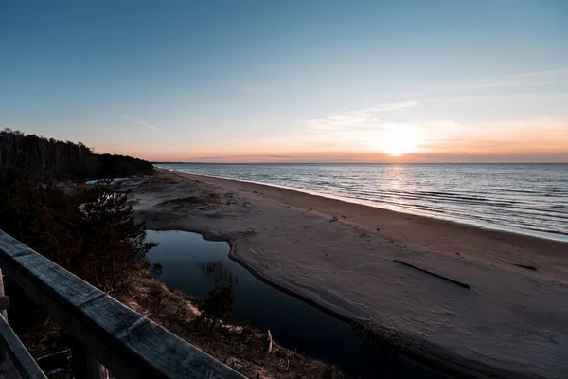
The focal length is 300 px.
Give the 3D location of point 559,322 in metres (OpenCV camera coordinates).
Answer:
(7.91, 3.83, 8.55)

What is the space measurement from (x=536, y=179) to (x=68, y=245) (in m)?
81.6

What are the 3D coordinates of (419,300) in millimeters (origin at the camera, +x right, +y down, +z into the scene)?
(4504, 3688, 9852)

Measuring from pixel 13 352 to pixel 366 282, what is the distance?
1071 centimetres

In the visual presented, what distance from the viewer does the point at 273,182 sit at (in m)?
66.6

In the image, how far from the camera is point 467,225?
20.4 meters

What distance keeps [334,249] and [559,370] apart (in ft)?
29.8

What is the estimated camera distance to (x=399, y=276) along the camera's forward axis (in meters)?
11.7

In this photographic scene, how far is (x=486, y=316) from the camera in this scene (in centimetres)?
891

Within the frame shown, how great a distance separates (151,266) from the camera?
44.2 ft

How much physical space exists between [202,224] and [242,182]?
41692mm

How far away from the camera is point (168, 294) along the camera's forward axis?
1012cm

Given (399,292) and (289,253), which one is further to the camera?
(289,253)

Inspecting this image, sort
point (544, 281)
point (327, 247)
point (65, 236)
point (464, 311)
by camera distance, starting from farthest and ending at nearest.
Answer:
point (327, 247) > point (544, 281) > point (464, 311) > point (65, 236)

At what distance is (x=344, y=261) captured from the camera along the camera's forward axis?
523 inches

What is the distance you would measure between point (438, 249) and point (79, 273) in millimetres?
14953

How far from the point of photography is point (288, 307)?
32.4 feet

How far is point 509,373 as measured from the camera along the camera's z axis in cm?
677

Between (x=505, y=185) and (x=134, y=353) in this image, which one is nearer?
(x=134, y=353)

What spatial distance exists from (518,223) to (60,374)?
86.7ft

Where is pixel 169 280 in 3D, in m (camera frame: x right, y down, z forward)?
(-4.61, 3.69, 12.00)

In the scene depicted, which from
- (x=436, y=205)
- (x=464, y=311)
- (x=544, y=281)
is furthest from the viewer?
(x=436, y=205)
